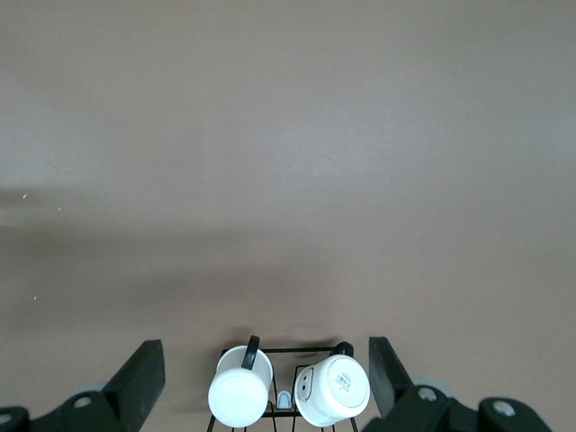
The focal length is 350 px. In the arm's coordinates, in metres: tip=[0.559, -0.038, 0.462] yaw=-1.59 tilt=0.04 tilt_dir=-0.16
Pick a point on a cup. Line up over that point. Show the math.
Cup: at (238, 391)
Spot straight below the gripper: (280, 229)
Error right in the image ≈ -0.062 m
Error up in the image ≈ -0.215 m
Image right, in the arm's axes = (cos(yaw), sin(yaw)) = (cos(-1.59), sin(-1.59)) = (-0.019, -1.000)
Image up, in the arm's axes = (-sin(yaw), cos(yaw)) = (1.000, -0.019)
Move = error right * image right + error up * image up = -0.062 * (-0.019, -1.000) + (-0.215) * (1.000, -0.019) = (-0.214, 0.066) m
Target = tip + move = (0.559, -0.038) + (-0.214, 0.066) = (0.345, 0.028) m
Distance to move = sqrt((-0.214)^2 + 0.066^2) = 0.224 m
Lined up before moving (within 0.02 m)? 0.224 >= 0.02, so no
